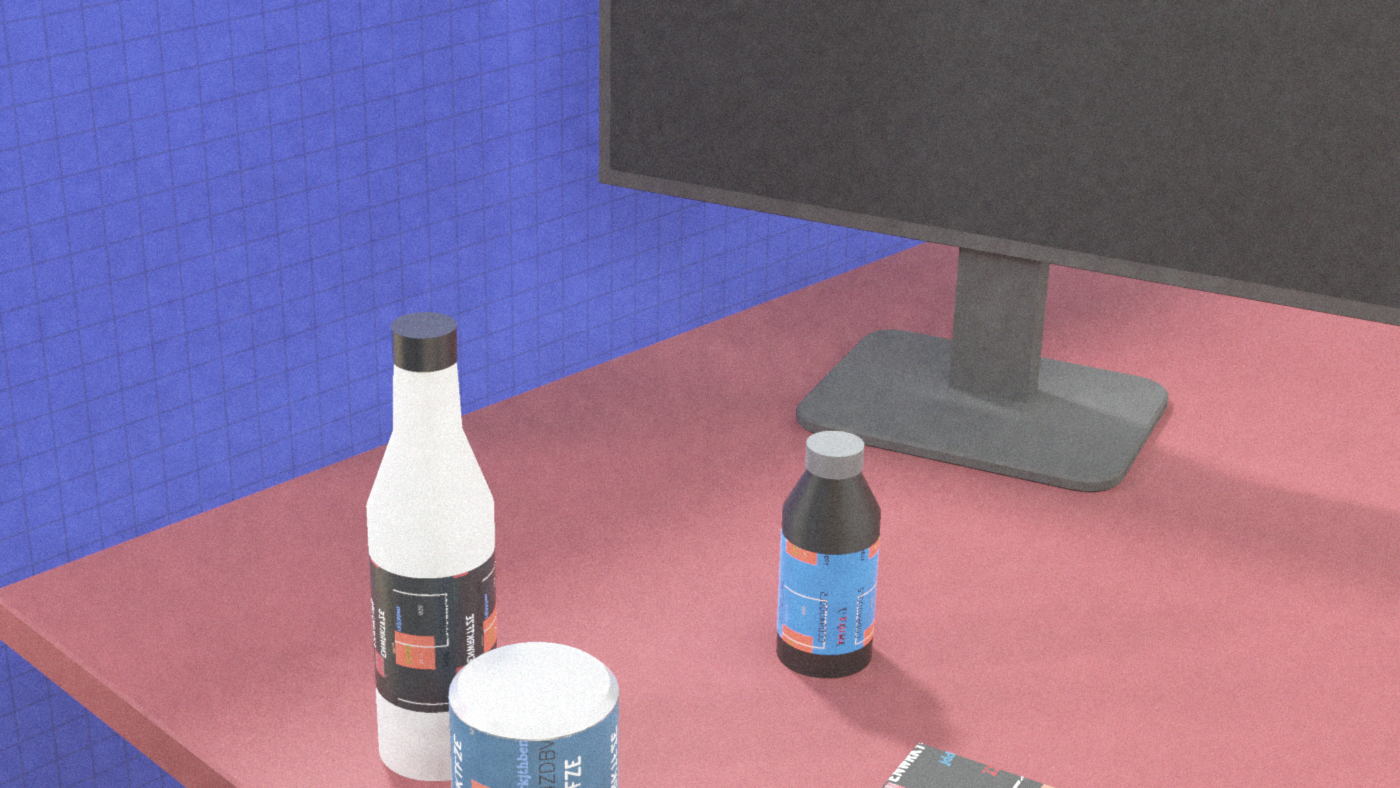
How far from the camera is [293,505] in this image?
130.9 centimetres

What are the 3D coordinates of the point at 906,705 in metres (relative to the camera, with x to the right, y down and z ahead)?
(0.108, 0.163, 1.127)

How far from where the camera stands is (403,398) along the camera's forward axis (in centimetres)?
98.9

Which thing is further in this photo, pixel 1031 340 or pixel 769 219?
pixel 769 219

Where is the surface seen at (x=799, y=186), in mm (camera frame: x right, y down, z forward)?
(66, -138, 1435)

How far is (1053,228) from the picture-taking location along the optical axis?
1371mm

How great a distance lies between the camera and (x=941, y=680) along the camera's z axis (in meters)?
1.15

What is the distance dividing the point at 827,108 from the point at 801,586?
39.8 cm

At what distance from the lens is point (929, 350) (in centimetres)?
151.3

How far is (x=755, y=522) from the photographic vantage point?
1302 millimetres

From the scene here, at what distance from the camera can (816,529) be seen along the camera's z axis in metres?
1.11

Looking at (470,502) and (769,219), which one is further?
(769,219)

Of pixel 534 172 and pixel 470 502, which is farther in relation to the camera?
pixel 534 172

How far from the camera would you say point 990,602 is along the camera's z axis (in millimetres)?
1223

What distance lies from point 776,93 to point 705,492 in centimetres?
27.4

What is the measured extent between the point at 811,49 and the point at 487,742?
2.056ft

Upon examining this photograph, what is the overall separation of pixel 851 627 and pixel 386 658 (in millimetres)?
252

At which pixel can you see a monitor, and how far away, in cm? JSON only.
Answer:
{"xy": [1028, 179], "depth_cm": 136.5}
